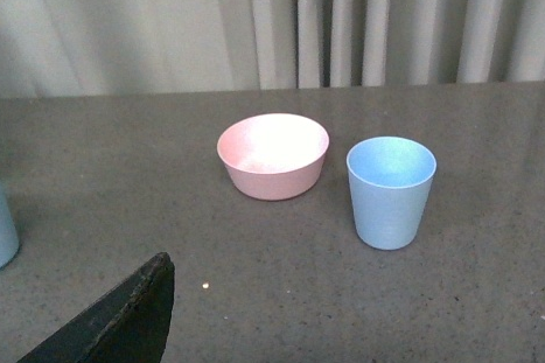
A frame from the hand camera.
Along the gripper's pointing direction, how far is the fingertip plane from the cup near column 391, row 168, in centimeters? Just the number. 30.8
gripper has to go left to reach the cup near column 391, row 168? No
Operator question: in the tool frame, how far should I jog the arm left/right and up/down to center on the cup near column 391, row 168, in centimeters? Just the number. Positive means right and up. (5.4, -16.2)
